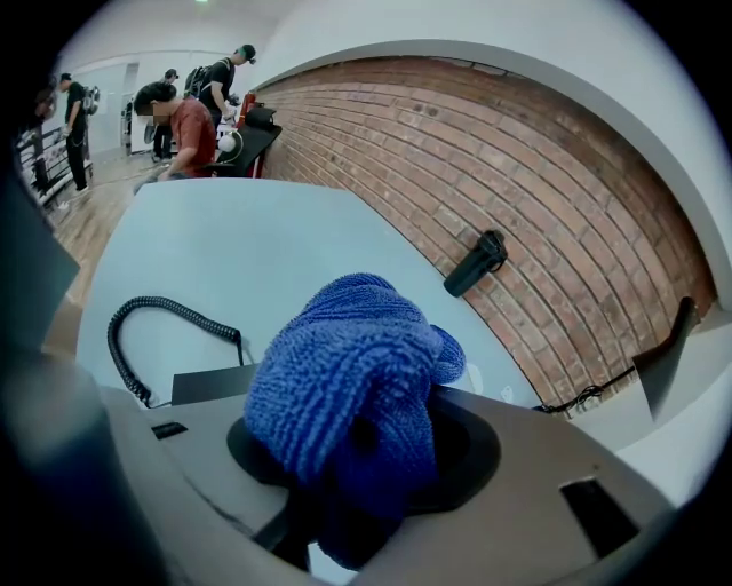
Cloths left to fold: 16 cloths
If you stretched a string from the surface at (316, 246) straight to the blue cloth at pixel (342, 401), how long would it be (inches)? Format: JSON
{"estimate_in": 13.4}
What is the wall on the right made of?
The wall on the right is made of reddish-brown brick.
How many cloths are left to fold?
There are 16 cloths left to fold.
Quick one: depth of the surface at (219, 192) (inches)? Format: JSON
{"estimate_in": 13.0}
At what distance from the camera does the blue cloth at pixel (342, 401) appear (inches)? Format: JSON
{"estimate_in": 2.1}
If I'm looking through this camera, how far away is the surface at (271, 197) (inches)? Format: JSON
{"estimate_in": 16.3}
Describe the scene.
A bunched blue cloth is at the gripper, in front of a pale table with a coiled black cord and a black cylindrical object on it. A brick wall runs along the right side. Several people are in the background on the left, some wearing dark clothes and one in a reddish shirt.
